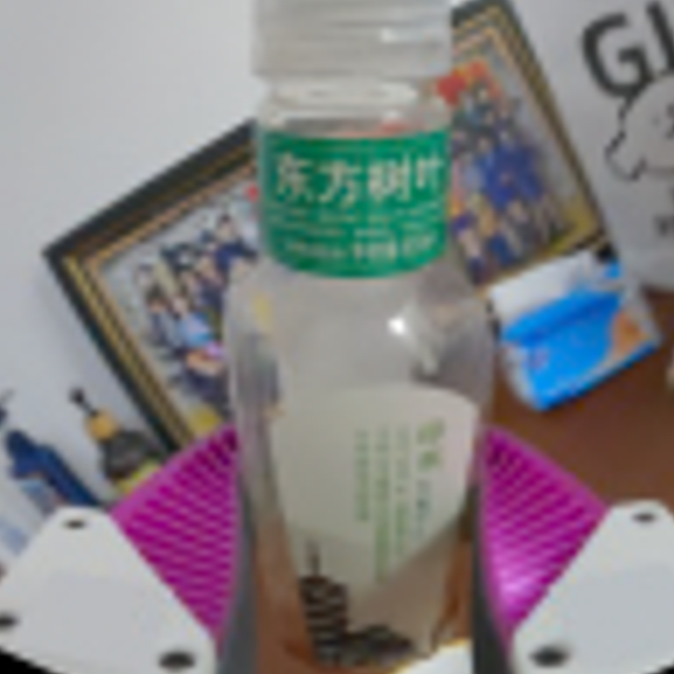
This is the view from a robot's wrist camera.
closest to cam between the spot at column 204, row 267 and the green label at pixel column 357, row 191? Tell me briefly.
Should be the green label at pixel column 357, row 191.
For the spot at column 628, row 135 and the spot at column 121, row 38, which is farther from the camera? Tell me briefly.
The spot at column 121, row 38 is the farther one.
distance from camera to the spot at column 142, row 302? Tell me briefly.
662 millimeters from the camera.
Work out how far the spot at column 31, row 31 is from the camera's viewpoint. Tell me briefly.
Depth: 586 millimeters.
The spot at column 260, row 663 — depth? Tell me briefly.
It's roughly 443 millimeters from the lens.
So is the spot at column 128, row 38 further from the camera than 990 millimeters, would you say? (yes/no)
no
